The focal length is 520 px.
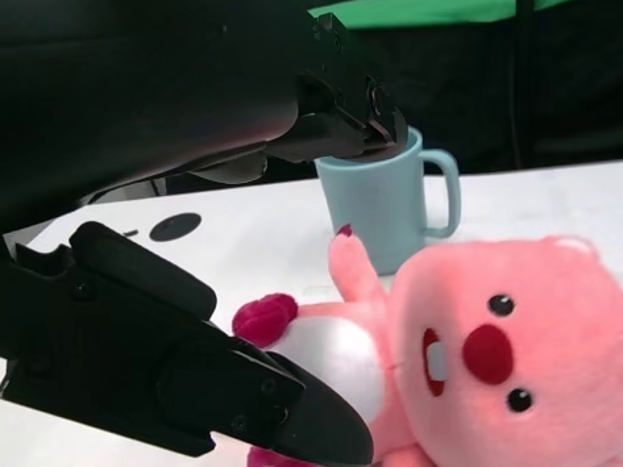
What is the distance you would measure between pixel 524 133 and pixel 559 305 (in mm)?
577

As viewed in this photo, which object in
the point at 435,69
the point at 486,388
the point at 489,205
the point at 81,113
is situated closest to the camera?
the point at 81,113

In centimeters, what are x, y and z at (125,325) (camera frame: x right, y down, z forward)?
(-3.3, 1.6, 9.2)

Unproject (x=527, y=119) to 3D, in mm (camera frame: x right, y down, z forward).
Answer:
(290, -153, 710)

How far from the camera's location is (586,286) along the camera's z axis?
0.651 feet

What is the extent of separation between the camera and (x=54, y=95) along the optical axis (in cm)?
6.2

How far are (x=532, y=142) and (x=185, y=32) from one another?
74.7 centimetres

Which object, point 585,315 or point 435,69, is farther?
point 435,69

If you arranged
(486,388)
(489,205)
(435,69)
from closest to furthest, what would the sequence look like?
1. (486,388)
2. (489,205)
3. (435,69)

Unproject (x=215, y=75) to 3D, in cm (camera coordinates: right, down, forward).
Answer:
(-1.4, -2.3, 7.7)

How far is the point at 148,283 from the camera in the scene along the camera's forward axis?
0.099 m

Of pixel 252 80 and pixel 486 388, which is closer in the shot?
pixel 252 80

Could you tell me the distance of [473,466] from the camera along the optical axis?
196 millimetres

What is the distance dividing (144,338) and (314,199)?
18.45 inches

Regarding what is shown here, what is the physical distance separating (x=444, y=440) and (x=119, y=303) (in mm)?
158

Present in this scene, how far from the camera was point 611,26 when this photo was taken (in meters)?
0.680

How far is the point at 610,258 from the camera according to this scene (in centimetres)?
37.2

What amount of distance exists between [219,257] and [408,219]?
20.1cm

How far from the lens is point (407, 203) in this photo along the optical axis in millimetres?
366

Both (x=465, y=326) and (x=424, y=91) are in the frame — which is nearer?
(x=465, y=326)

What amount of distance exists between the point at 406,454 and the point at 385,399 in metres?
0.032

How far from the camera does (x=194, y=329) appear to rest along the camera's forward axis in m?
0.101

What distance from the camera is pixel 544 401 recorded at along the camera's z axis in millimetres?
188
